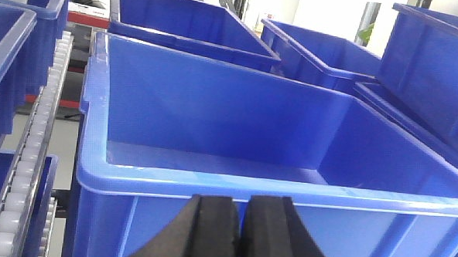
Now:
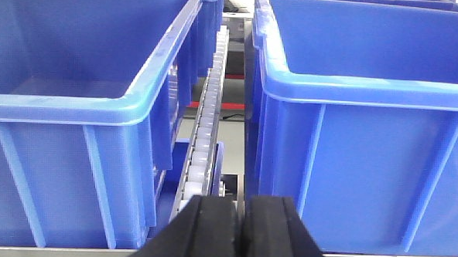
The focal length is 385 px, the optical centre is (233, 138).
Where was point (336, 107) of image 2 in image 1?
[148, 198]
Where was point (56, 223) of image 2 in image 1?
out of view
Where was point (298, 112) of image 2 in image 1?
[111, 200]
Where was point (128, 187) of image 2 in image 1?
out of view
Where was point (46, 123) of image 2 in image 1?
out of view
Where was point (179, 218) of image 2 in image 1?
on the gripper
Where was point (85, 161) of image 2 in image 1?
out of view
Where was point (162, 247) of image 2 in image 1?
on the gripper
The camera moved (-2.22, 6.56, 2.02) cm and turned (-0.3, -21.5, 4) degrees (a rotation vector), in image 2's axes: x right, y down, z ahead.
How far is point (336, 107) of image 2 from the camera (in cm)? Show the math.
Same point in image 1: (148, 198)
Lens distortion: small
With the camera's turn undone = (148, 198) rotated by (0.3, 21.5, -4) degrees = (299, 196)
Shift in y = 196 - 107 = 89 px
Pixels from centre = 196 - 138 = 58 px
Depth = (focal length × move down - pixels from centre × move ahead) / shift = (385 × 6.56 - 58 × 2.02) / 89 = (2525.6 - 117.16) / 89 = 2408.44 / 89 = 27.1 cm
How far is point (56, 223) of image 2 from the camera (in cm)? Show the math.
Same point in image 1: out of view, so can't triangulate
Estimated depth ≈ 33.5 cm
